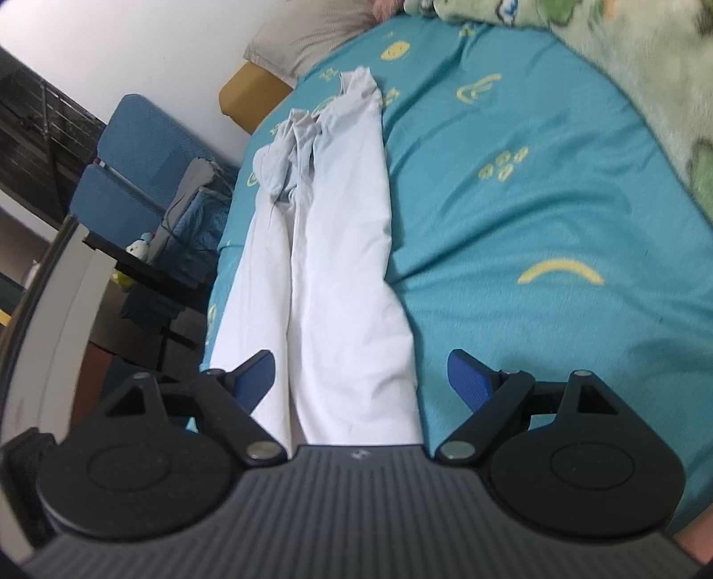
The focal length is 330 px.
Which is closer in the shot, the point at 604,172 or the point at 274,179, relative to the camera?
the point at 604,172

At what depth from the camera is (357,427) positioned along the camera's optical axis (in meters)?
0.21

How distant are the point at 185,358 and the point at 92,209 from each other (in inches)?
34.61

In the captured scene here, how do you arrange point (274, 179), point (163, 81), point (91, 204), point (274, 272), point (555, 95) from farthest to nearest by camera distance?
point (91, 204), point (163, 81), point (274, 179), point (274, 272), point (555, 95)

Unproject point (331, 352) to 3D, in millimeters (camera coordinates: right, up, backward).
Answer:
(-25, -61, -263)

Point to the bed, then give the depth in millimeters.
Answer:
(535, 201), 222 millimeters

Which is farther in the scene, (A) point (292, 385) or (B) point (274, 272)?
(B) point (274, 272)

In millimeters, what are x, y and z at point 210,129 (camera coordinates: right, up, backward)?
(-619, 601, -1160)

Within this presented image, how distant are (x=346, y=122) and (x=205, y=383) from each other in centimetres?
44.1

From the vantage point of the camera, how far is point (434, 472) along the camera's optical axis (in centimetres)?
5.0

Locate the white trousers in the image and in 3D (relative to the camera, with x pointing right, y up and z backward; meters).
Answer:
(339, 250), at (-0.022, 0.025, -0.315)

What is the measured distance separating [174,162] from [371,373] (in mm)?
1349

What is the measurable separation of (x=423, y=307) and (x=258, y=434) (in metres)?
0.19

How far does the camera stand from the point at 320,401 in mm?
247

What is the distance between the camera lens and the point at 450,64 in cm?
42.5

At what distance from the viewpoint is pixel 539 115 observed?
27.1 cm

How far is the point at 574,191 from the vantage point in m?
0.21

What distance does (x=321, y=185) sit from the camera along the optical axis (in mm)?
412

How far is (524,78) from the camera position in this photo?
1.020 feet
